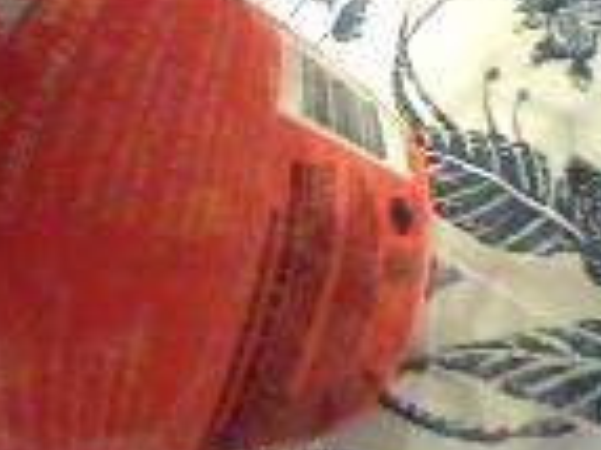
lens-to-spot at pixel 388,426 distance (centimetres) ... 9
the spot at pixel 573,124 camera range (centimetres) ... 6
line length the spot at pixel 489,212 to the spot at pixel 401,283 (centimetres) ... 3
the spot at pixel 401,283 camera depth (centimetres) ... 8
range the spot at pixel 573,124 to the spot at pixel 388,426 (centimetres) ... 11
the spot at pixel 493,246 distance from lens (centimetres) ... 8
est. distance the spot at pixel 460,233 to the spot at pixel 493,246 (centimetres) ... 1
